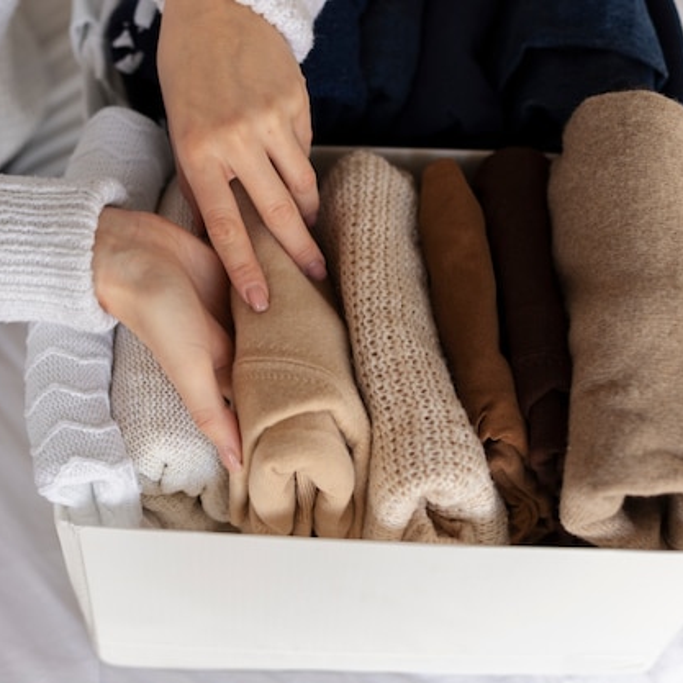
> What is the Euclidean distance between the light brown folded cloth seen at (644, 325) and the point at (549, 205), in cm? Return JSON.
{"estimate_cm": 12.7}
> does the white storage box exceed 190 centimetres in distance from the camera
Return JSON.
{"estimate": false}
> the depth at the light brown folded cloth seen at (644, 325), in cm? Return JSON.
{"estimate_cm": 76.4}
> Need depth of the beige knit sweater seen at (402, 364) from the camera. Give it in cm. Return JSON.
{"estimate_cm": 79.0}
